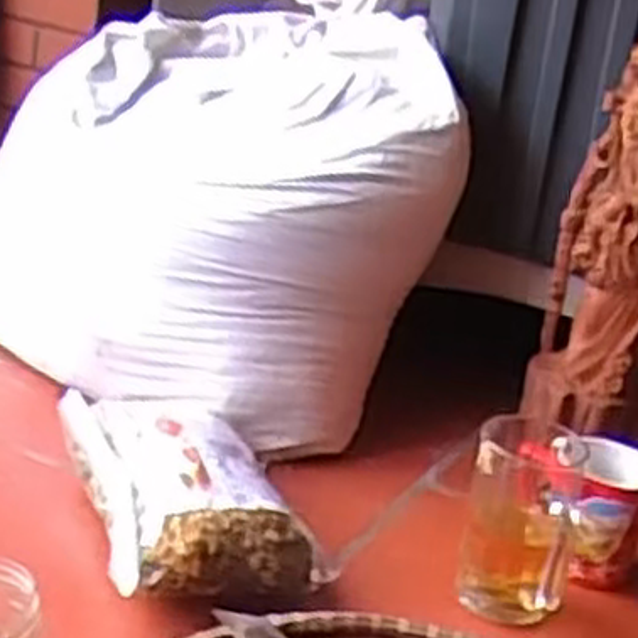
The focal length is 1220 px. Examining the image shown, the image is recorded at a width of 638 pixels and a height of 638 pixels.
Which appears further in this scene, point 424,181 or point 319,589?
point 424,181

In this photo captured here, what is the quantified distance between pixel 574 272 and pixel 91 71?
1.704ft

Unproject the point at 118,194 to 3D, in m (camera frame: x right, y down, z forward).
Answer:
(-0.184, -0.114, 1.120)

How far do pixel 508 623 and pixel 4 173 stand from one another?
0.70 metres

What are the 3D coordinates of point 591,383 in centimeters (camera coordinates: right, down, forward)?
(23.6, 5.6, 105.3)

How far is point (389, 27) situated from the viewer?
3.723 feet

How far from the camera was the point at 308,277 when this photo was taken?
1.02m

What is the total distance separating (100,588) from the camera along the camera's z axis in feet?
2.69

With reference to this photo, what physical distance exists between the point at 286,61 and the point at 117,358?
1.175 feet

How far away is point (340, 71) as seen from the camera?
44.04 inches

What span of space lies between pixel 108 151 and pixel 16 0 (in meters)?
0.78

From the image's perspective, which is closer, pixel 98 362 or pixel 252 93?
pixel 98 362

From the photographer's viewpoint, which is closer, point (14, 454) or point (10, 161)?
point (14, 454)

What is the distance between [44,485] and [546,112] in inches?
27.22

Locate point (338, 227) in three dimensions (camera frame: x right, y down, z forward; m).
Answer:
(0.016, -0.078, 1.026)

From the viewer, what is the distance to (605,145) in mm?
1023

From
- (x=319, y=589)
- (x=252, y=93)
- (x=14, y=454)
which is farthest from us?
(x=252, y=93)

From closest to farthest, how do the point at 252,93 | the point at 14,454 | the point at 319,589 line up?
the point at 319,589
the point at 14,454
the point at 252,93

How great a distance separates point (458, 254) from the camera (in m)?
1.19

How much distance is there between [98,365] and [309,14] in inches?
19.18

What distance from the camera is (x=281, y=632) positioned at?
771mm

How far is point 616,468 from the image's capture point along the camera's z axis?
34.73 inches

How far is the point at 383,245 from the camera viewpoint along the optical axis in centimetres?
104.3
